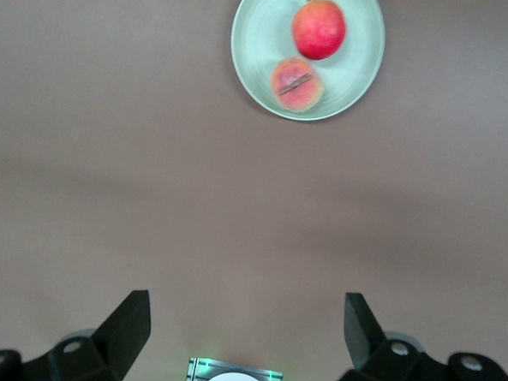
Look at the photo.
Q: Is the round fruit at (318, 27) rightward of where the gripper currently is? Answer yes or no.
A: Yes.
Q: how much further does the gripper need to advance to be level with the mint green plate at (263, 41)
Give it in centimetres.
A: About 37.5 cm along the axis.
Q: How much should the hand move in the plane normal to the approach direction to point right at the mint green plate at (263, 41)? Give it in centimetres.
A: Move the gripper 0.1 cm right and 23.1 cm up.
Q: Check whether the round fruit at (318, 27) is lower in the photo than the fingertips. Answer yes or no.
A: No.
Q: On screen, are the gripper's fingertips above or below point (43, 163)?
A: In the image, the gripper's fingertips are below point (43, 163).
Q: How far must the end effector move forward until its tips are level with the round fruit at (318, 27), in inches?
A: 12.3 in in the pointing direction.
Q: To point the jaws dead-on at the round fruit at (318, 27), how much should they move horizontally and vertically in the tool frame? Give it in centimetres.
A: In the end effector's frame, pointing the fingers straight at the round fruit at (318, 27) calls for a shift of 7.6 cm right and 23.1 cm up.
